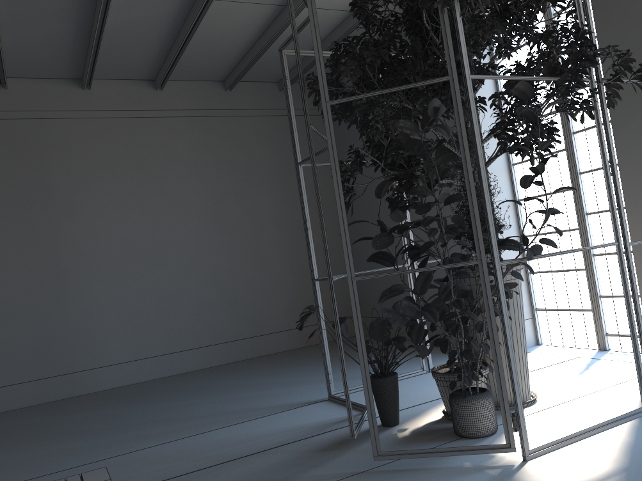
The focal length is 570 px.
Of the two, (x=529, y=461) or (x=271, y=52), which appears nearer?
(x=529, y=461)

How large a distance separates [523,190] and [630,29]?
2.23 metres

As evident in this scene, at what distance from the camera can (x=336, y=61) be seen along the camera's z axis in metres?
4.37

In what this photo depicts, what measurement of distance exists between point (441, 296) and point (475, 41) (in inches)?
67.6

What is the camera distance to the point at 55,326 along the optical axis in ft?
24.6

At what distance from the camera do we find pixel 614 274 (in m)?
5.59

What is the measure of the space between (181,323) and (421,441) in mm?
5161

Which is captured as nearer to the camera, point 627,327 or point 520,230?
point 627,327

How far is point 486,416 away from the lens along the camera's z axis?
373 cm

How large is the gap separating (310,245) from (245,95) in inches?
176

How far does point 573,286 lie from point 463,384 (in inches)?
110

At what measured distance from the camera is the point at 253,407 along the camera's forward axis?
547 cm

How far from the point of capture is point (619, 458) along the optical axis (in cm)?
310

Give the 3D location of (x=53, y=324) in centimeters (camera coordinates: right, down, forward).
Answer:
(-354, 111, 750)

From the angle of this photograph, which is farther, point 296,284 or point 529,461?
point 296,284

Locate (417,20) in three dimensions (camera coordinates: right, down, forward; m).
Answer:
(0.72, -1.64, 4.23)

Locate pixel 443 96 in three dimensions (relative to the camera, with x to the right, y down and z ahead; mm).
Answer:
(830, -976, 3855)

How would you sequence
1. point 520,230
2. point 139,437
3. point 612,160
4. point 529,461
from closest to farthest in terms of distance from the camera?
point 529,461
point 612,160
point 139,437
point 520,230

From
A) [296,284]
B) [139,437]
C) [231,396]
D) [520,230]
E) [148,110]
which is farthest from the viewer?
[296,284]

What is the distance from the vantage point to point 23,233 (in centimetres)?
745

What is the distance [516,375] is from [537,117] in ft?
5.02

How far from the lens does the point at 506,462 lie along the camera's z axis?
3.27m

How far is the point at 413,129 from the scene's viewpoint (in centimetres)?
319
